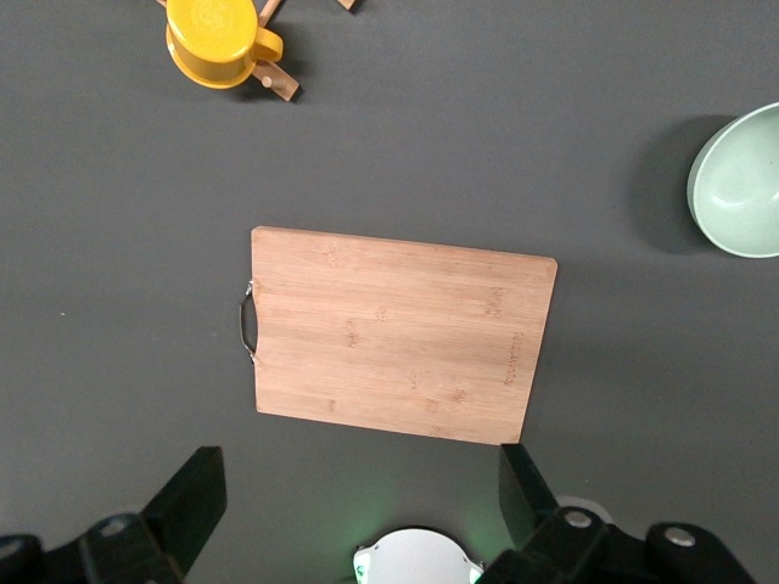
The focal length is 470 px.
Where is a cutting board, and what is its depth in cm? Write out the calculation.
Pixel: (407, 337)
Endpoints: (258, 321), (538, 353)
Apparent size = √((538 - 258)² + (353 - 321)²) = 282 px
True size ≈ 32.5 cm
Depth = focal length × true size / apparent size = 470 × 32.5 / 282 = 54.2 cm
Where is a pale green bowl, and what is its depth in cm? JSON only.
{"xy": [734, 175], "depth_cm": 44.7}
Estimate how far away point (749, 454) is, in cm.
55.7
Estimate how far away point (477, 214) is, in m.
0.494
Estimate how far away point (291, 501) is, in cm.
65.6
